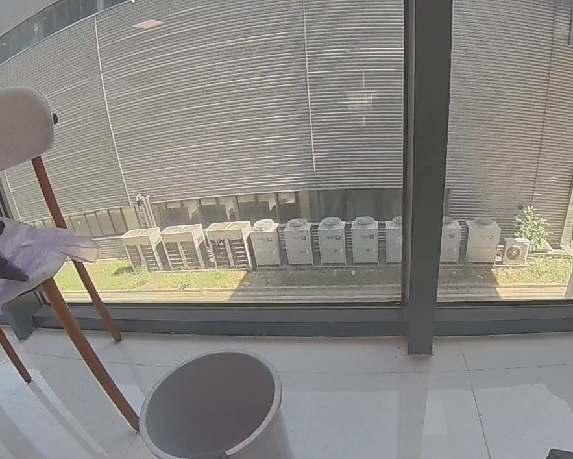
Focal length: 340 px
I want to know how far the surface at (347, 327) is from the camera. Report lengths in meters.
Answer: approx. 0.886 meters
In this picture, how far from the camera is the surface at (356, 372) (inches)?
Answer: approx. 30.2 inches
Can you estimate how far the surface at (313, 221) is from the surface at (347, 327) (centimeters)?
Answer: approx. 30.2 centimeters
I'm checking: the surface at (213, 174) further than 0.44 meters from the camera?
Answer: yep
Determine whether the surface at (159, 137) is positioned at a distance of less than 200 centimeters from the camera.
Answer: yep
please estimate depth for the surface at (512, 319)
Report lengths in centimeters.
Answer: approx. 75.5 centimeters
